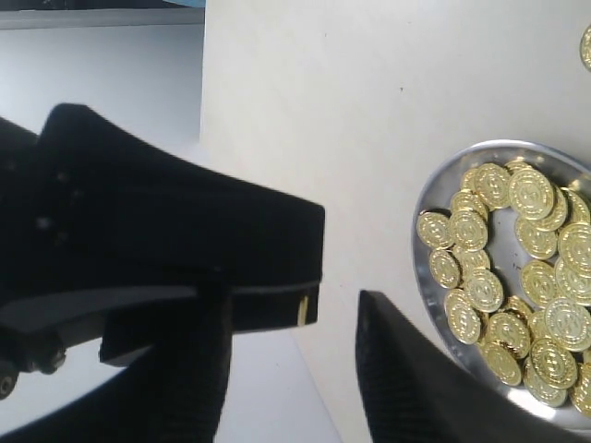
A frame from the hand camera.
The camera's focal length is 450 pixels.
Does the surface at (230, 330) or the surface at (259, 164) sit farther from the camera?
Options: the surface at (259, 164) | the surface at (230, 330)
Answer: the surface at (259, 164)
What's the as-the-crow-flies distance from the surface at (340, 386) to the surface at (396, 208)?
Options: 0.591 m | 0.307 m
Answer: 0.307 m
Could you figure out which of the surface at (198, 428) and the surface at (340, 386) is farther away?
Options: the surface at (198, 428) | the surface at (340, 386)
Answer: the surface at (340, 386)
Given the surface at (500, 78) and the surface at (396, 208), return the one closer to the camera.
Options: the surface at (500, 78) | the surface at (396, 208)
Answer: the surface at (500, 78)
What distance is the surface at (343, 201) from the camera at?
Options: 0.518 m | 0.785 m | 1.189 m
Answer: 0.518 m
How far do you reckon the surface at (500, 78) is from the surface at (343, 201)?
Options: 0.241 m | 0.523 m | 0.355 m | 0.772 m
Answer: 0.241 m
